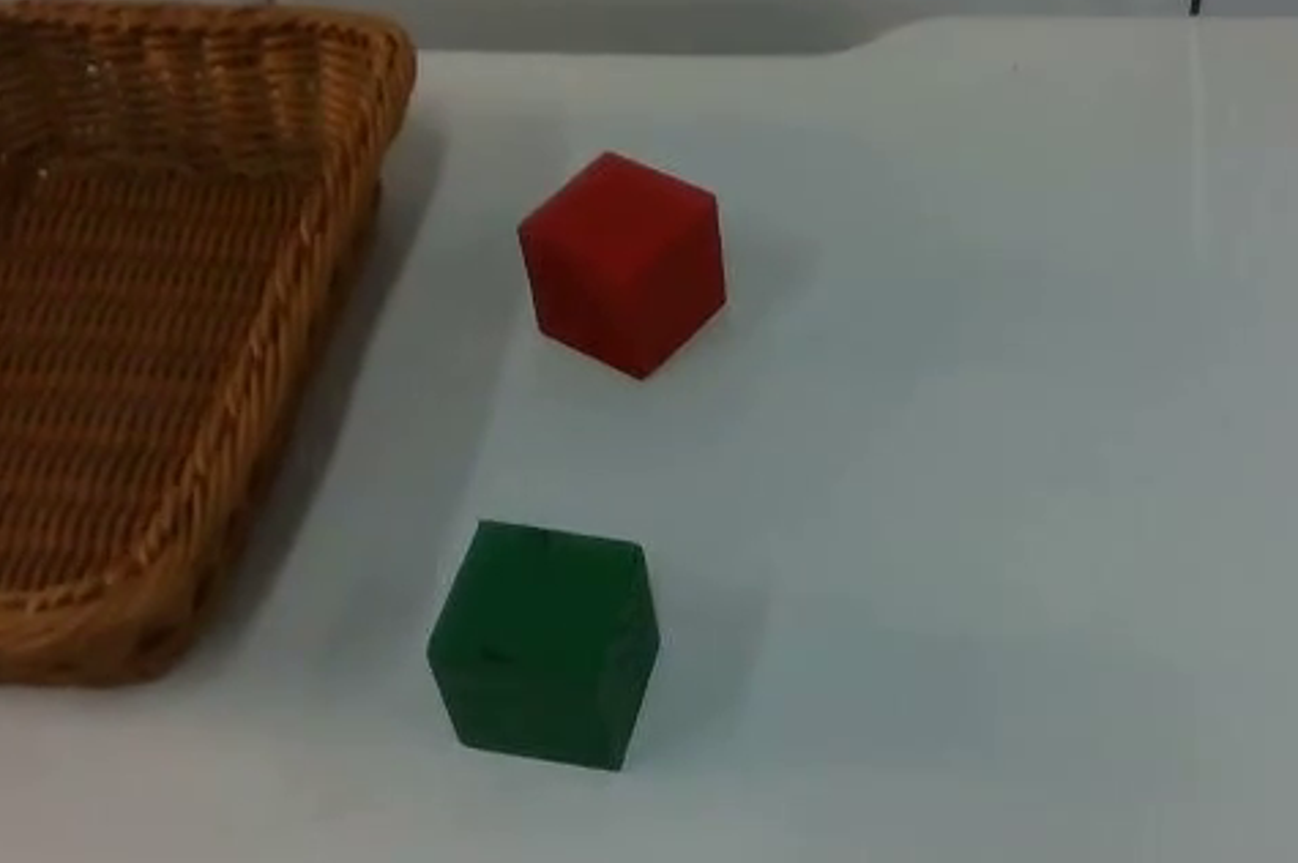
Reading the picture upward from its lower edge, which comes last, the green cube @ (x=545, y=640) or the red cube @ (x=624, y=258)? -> the red cube
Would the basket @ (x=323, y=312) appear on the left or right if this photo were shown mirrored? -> right
